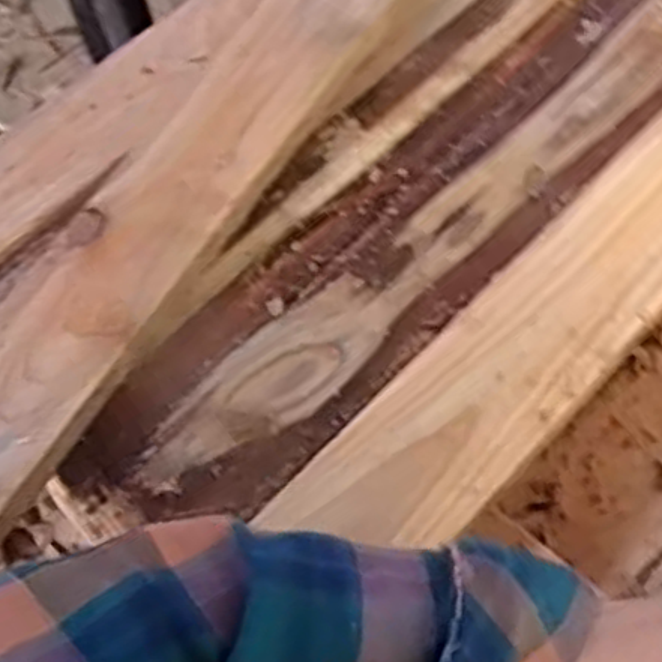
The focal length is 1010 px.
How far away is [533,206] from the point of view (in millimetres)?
532

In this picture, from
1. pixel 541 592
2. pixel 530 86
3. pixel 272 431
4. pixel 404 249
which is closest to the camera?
pixel 541 592

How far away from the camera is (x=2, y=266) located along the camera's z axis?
55.0 centimetres

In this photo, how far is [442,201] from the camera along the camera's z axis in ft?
1.762

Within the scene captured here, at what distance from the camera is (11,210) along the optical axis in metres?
0.565

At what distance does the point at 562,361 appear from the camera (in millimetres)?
481

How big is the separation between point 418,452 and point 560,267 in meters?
0.125

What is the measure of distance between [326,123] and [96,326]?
0.587ft

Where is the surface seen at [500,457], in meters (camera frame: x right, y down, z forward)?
(0.076, 0.057, 0.457)

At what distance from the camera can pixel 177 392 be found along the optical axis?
0.493 metres

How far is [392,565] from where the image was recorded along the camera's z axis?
1.116 ft

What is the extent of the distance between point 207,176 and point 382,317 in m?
0.124

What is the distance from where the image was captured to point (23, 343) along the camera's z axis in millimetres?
491

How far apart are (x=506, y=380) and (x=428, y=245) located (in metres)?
0.088

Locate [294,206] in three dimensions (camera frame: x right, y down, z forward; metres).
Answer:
(-0.019, -0.067, 0.545)

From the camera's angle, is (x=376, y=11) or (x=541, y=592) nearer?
(x=541, y=592)

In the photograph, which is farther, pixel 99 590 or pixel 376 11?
pixel 376 11

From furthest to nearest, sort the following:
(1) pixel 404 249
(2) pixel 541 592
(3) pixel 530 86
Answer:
(3) pixel 530 86
(1) pixel 404 249
(2) pixel 541 592

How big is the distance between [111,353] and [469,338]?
172mm

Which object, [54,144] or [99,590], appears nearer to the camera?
[99,590]

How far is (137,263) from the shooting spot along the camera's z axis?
0.512m

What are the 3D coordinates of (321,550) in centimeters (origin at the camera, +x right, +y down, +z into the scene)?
(-0.3, 7.2, 33.3)

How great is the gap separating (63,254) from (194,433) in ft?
0.397
